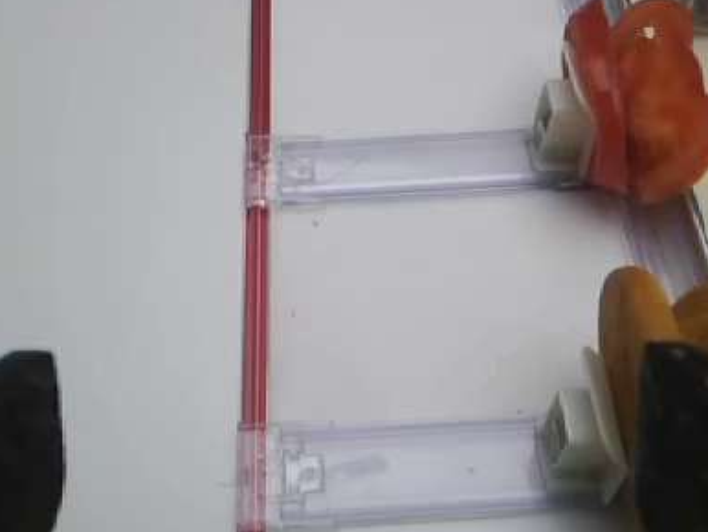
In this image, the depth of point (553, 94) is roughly 15.0 inches.
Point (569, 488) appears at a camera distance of 13.2 inches.
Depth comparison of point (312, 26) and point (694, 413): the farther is point (312, 26).
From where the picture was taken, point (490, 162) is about 16.3 inches away.
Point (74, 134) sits 16.9 inches from the camera.
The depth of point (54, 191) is 16.3 inches.
